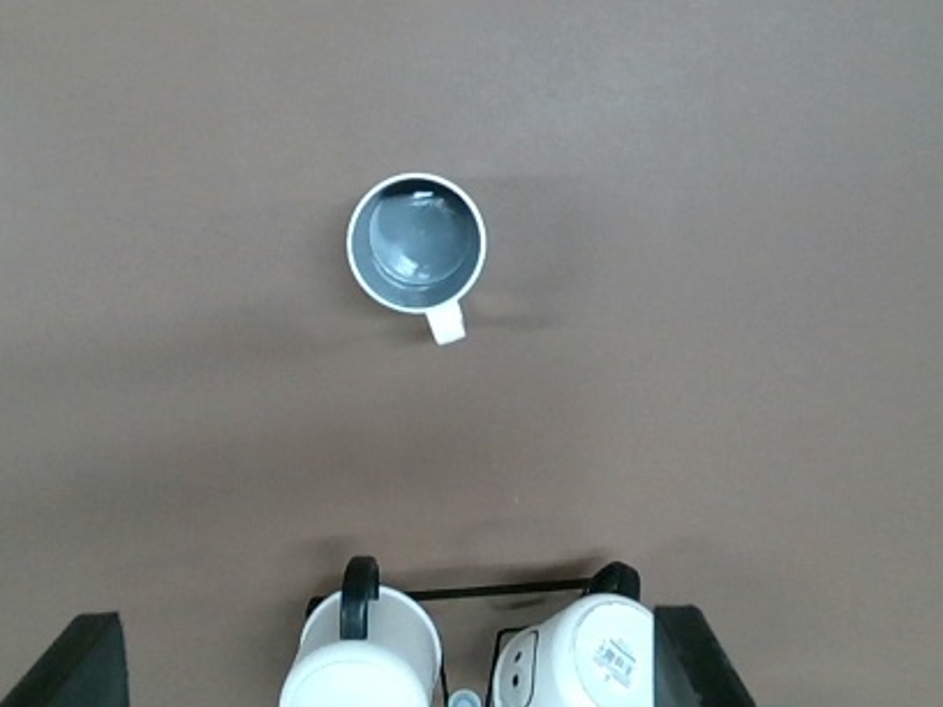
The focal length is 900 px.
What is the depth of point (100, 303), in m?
0.630
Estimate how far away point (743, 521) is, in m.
0.644
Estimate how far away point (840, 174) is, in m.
0.609
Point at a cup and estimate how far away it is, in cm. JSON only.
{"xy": [414, 236], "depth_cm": 61.1}
